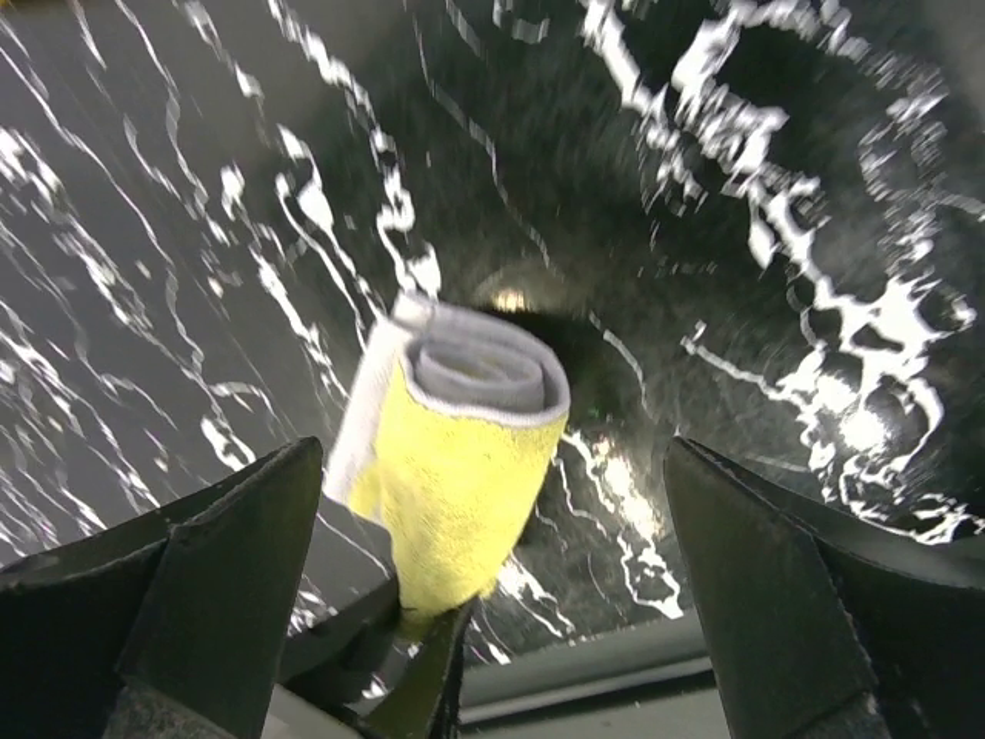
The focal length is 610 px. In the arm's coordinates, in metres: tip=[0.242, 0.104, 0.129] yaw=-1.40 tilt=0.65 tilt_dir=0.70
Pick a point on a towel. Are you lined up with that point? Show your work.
Towel: at (459, 399)
Going straight down, the gripper lands at: (596, 336)
Error right in the image ≈ -0.042 m
Error up in the image ≈ -0.016 m
Image right, in the arm's axes = (cos(yaw), sin(yaw)) = (cos(-1.40), sin(-1.40)) = (0.170, -0.985)
Image up, in the arm's axes = (-sin(yaw), cos(yaw)) = (0.985, 0.170)
Move = error right × image right + error up × image up = -0.042 × (0.170, -0.985) + (-0.016) × (0.985, 0.170) = (-0.023, 0.039) m
Goal = tip + move = (0.242, 0.104) + (-0.023, 0.039) = (0.219, 0.143) m
Distance to move = √((-0.023)² + 0.039²) = 0.045 m
Lined up (within 0.02 m)? 0.045 ≥ 0.02, so no
